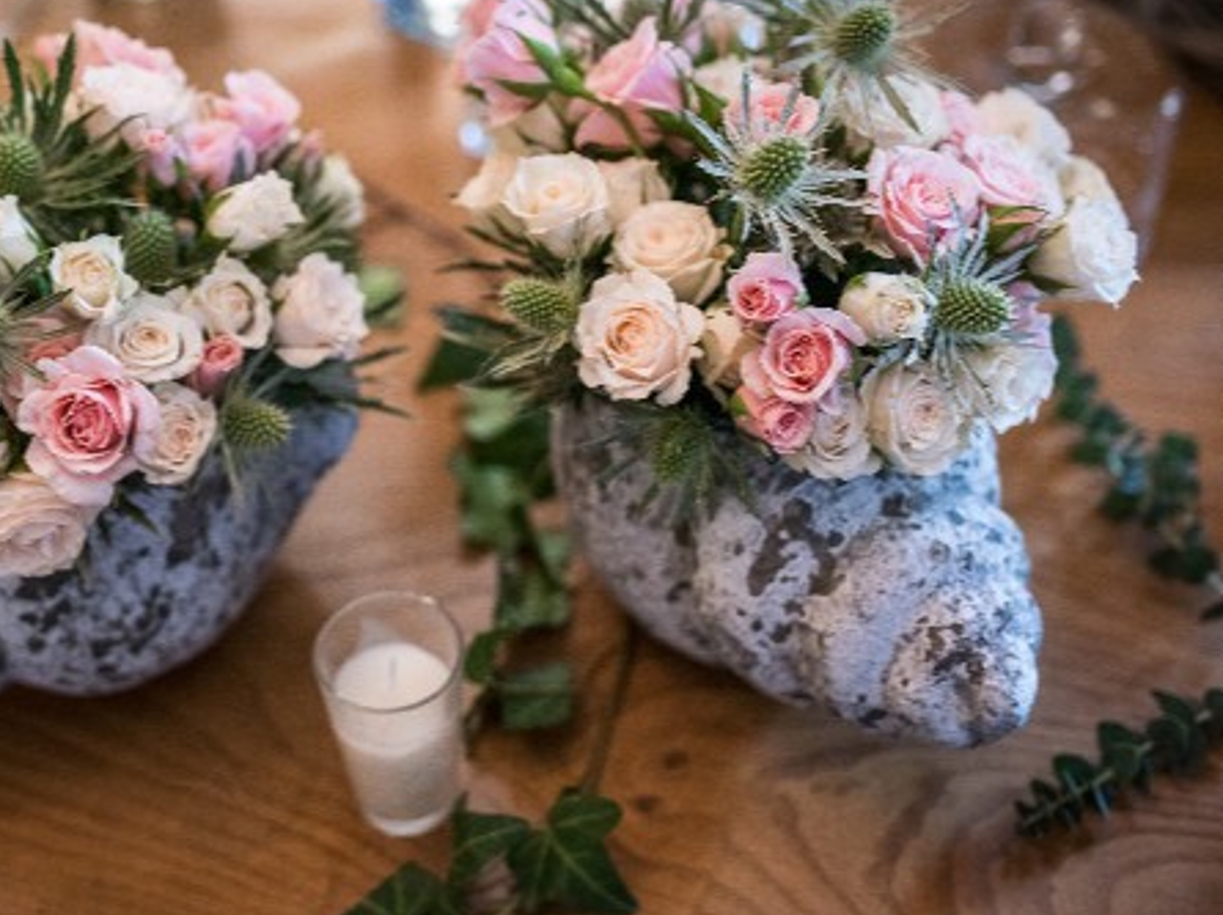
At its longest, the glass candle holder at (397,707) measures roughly 7.0 centimetres.
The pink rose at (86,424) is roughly 4.1 centimetres across.
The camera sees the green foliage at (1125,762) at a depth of 66.5 centimetres.
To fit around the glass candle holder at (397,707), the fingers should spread 3.8 centimetres.
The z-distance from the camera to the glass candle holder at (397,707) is 65.5 centimetres.
